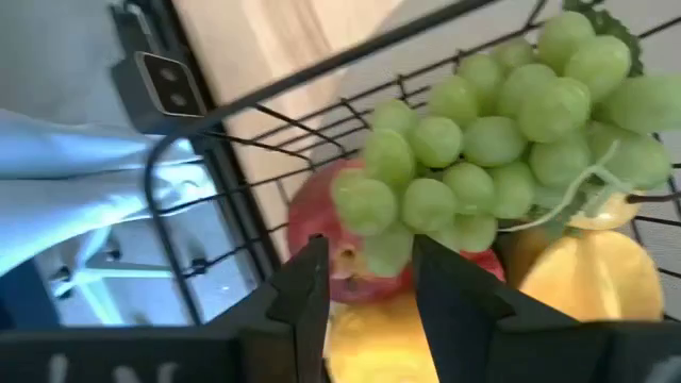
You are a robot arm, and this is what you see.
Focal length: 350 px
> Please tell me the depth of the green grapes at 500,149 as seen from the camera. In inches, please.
4.3 in
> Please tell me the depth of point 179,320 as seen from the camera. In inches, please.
48.3 in
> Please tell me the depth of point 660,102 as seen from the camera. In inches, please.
3.7 in
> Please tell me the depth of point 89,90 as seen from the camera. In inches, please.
49.4 in
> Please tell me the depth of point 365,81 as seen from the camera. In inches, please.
9.0 in
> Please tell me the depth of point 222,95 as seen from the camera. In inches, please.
10.1 in
